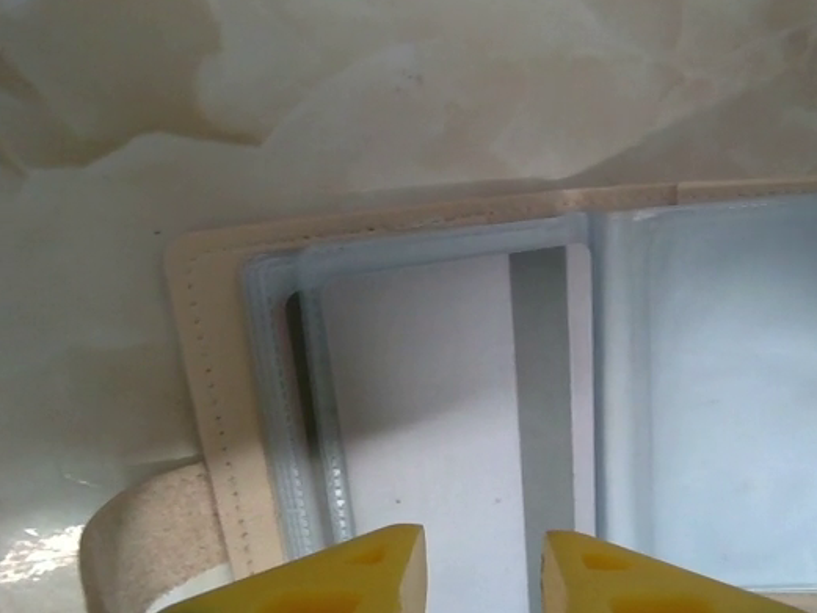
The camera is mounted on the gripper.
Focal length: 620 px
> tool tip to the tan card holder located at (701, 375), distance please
roughly 65 mm
